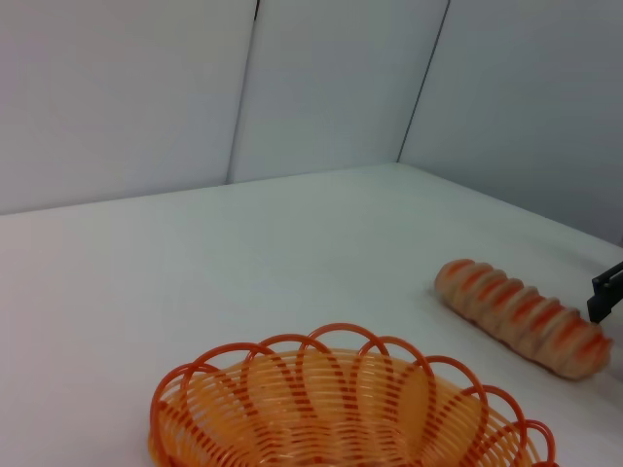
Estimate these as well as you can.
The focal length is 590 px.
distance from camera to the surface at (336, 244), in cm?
56.3
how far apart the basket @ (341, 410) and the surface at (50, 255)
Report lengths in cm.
23.5
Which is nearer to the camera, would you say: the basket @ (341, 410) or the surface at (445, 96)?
basket @ (341, 410)
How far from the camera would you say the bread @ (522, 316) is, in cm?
44.3
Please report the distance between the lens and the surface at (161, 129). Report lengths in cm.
55.0
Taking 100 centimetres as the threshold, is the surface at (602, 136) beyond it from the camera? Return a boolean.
False
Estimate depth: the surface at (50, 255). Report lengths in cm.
41.9
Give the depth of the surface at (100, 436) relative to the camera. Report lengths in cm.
27.8
